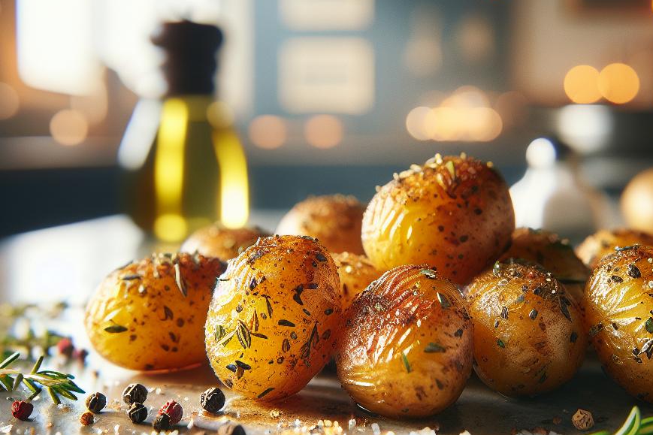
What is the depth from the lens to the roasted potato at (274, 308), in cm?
44.7
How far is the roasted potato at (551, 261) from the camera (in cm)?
50.0
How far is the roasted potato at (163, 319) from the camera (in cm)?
48.2
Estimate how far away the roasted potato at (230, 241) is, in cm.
54.4
